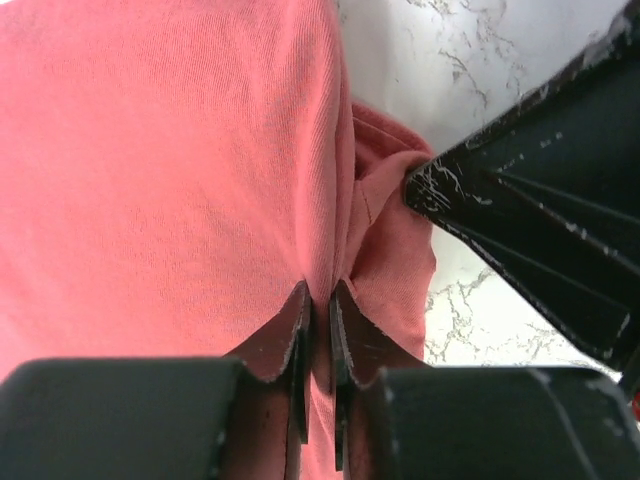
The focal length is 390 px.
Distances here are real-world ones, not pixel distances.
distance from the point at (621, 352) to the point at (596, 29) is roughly 4.0 inches
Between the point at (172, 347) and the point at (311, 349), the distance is 2.9 inches.
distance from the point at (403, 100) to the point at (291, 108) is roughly 1.7 inches
